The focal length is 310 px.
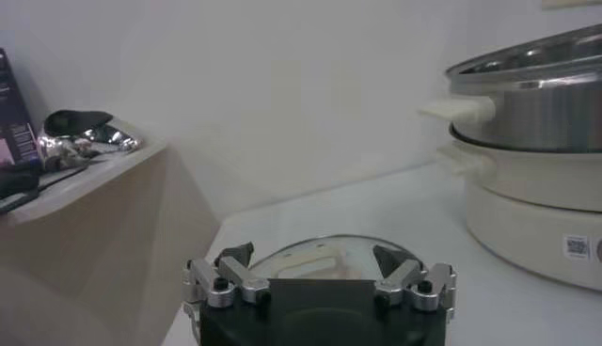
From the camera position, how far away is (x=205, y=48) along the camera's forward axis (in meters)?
0.614

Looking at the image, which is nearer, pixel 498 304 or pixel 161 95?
pixel 498 304

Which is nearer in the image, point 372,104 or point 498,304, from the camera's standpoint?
point 498,304

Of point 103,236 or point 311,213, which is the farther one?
point 103,236

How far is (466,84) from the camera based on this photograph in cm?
31.3

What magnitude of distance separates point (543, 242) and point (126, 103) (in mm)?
738

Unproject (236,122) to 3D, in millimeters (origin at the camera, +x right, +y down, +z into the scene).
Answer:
(-141, -110, 663)

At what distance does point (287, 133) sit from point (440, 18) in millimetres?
372

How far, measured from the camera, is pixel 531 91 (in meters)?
0.255

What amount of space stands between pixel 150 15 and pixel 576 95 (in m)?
0.668

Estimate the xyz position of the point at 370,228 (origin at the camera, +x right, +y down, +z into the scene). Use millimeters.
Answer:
(110, 89, 504)

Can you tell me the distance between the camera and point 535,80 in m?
0.250

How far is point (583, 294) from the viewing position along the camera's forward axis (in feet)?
0.960

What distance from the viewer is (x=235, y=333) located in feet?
0.406

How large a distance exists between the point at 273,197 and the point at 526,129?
52.9 centimetres

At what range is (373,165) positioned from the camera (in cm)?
68.8

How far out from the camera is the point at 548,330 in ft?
0.892
